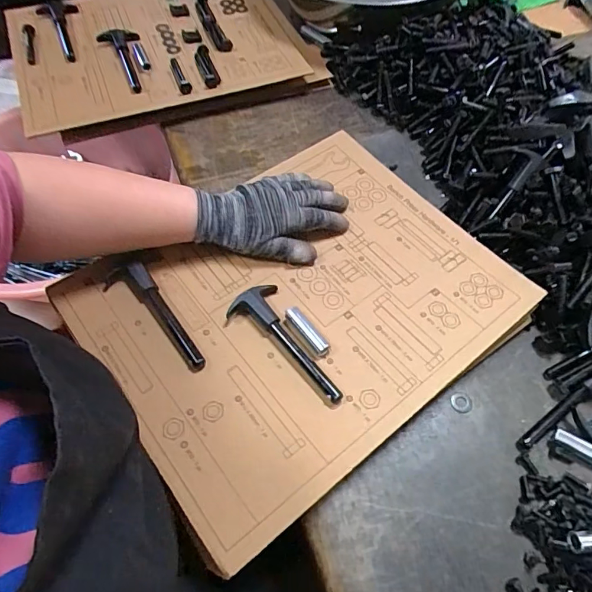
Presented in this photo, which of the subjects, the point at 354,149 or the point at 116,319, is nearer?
the point at 116,319

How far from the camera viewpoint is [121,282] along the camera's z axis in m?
0.436

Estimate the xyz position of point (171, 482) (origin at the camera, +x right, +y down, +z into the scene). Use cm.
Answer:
(-9.6, 14.4, 34.9)

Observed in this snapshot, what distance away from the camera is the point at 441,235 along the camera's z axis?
1.612 ft

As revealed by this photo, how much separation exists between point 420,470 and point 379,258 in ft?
0.677

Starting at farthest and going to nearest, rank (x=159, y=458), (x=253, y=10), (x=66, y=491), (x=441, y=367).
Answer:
1. (x=253, y=10)
2. (x=441, y=367)
3. (x=159, y=458)
4. (x=66, y=491)

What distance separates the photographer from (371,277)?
459mm

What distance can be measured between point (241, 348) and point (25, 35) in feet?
1.937

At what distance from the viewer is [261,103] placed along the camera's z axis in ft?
2.091

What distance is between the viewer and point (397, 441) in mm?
412

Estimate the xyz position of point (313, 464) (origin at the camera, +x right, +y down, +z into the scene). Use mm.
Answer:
(14, 132, 358)

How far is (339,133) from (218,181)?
162mm

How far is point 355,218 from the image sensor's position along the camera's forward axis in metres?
0.501

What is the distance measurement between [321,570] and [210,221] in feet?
1.018

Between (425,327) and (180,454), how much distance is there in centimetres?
24.4

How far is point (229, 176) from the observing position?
1.884 ft

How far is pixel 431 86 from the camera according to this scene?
60.4cm

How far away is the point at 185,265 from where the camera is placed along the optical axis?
17.81 inches

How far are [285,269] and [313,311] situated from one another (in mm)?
55

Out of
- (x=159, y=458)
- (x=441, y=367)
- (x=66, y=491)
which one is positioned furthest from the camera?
(x=441, y=367)

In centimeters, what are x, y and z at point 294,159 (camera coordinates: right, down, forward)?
(-0.2, -16.1, 53.7)

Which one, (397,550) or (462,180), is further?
(462,180)

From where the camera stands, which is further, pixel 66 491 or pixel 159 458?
pixel 159 458
